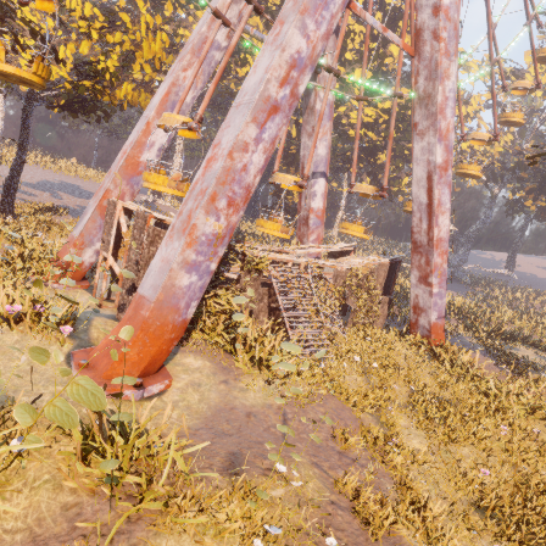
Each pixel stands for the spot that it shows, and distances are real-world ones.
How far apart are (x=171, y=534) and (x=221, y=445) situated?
2669mm

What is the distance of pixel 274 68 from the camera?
34.5ft

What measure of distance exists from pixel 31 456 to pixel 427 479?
339 inches

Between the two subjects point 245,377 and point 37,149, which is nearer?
point 245,377

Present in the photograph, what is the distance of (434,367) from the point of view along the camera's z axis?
17.3m

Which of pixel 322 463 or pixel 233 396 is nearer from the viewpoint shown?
pixel 322 463

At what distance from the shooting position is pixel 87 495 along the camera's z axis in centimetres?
587

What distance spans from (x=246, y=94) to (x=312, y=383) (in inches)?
332

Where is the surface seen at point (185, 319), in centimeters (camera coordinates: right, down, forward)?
(-232, 123, 1010)

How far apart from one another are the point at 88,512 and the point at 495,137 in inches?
1113

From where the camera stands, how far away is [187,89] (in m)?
14.1

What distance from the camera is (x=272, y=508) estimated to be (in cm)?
652

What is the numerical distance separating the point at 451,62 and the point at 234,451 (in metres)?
16.0

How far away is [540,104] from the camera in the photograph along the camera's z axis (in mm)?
72584

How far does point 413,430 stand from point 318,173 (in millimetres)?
14599

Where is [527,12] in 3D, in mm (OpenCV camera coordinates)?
(14581, -15114, 23768)

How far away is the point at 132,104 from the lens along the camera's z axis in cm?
2110

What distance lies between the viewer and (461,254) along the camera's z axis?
2439 inches

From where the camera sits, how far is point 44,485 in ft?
19.1

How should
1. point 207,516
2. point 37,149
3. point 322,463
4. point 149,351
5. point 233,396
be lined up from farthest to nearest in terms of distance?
point 37,149 → point 233,396 → point 149,351 → point 322,463 → point 207,516

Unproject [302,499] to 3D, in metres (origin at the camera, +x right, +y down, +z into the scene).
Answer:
(0.49, 3.98, 7.06)

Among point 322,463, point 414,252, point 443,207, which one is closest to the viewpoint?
point 322,463

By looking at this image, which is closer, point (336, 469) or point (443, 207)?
point (336, 469)
